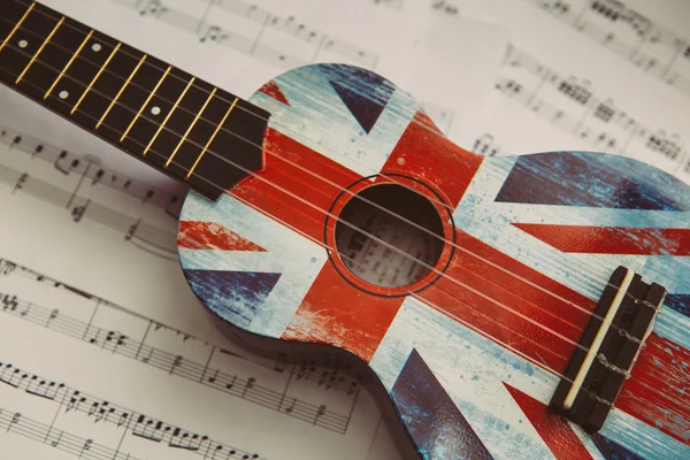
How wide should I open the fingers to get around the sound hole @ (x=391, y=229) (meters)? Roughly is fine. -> 0.04 meters
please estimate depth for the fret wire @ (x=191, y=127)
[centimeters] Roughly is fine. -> 37 centimeters
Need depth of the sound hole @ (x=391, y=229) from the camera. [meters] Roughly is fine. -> 0.40 meters
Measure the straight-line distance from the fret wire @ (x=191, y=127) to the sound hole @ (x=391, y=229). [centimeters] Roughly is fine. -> 10 centimeters
